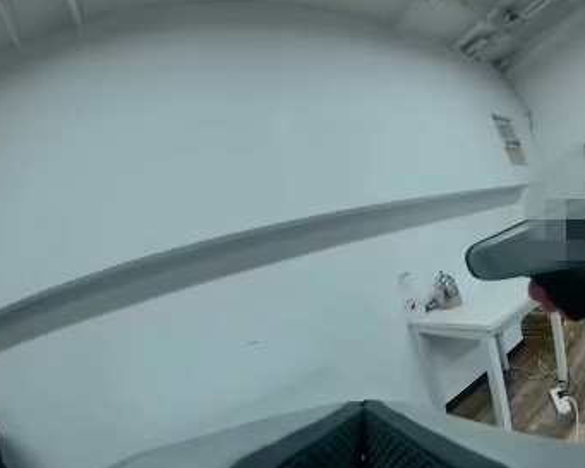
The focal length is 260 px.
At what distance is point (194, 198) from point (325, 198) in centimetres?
59.1

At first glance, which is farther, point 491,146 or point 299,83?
point 491,146

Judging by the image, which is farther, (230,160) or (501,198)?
(501,198)

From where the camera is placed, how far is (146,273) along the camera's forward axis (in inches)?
45.78

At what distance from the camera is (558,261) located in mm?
79

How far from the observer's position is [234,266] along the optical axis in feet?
4.10

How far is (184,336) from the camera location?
3.680 ft

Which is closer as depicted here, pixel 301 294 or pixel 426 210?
pixel 301 294

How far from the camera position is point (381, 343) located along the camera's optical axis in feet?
4.22

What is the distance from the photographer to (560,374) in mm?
918

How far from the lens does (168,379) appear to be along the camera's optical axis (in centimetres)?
105.3

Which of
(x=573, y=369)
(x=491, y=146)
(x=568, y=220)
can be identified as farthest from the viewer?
(x=491, y=146)

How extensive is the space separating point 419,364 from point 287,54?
205.3 cm

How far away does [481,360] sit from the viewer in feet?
4.52

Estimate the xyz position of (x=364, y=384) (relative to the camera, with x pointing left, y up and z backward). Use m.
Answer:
(-0.358, -0.813, -1.201)

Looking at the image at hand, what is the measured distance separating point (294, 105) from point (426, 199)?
38.44 inches

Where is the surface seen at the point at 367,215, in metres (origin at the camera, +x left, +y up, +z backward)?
(-0.432, 0.118, -1.472)

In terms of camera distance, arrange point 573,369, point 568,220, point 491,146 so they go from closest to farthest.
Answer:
1. point 568,220
2. point 573,369
3. point 491,146

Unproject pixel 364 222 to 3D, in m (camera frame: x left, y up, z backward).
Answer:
(-0.408, 0.076, -1.456)

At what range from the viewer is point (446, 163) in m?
1.57

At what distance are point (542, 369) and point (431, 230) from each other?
1370 mm

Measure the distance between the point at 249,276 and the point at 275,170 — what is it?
516mm

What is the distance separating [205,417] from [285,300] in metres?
0.67
